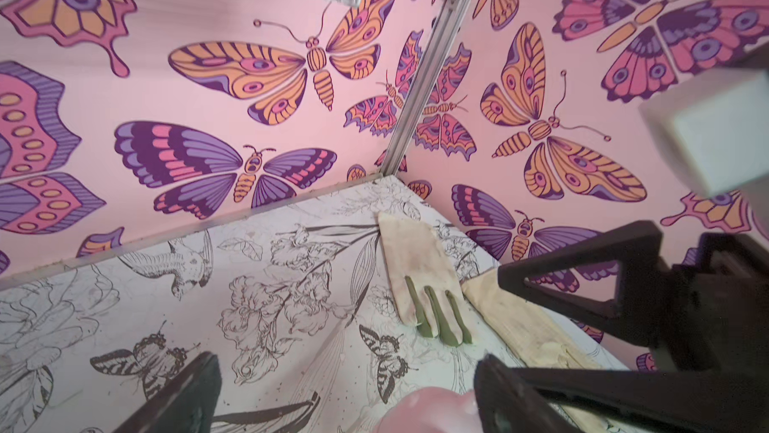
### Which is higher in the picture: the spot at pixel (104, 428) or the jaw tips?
the jaw tips

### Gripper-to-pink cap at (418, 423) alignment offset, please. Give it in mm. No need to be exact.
right 40 mm and down 89 mm

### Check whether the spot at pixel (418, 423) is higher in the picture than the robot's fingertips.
no

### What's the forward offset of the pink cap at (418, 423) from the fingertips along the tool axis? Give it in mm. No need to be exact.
32 mm

